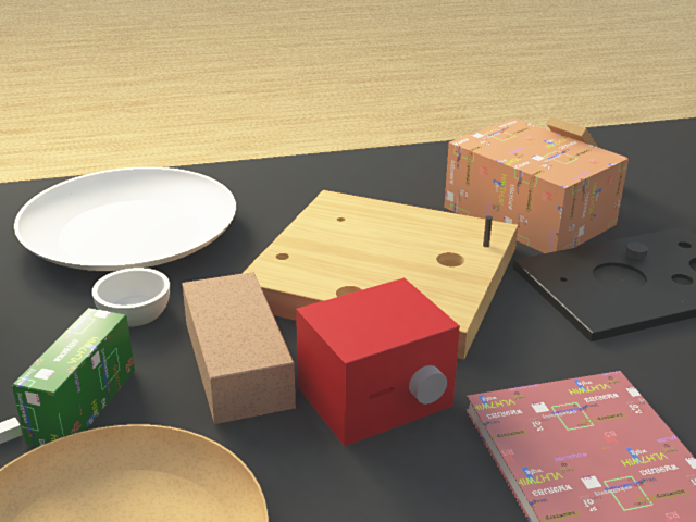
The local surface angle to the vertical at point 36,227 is 61 deg.
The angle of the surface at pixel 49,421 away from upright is 0 deg.
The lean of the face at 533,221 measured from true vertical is 0 deg.
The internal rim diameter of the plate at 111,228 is 19.4 cm.
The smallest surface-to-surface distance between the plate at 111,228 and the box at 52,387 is 10.3 cm.
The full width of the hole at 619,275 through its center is 4.5 cm.
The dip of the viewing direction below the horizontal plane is 30 deg.
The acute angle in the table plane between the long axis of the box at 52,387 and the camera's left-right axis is 74 deg.
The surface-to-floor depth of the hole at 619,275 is 0.3 cm.
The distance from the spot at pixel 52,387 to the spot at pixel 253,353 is 13.0 cm.
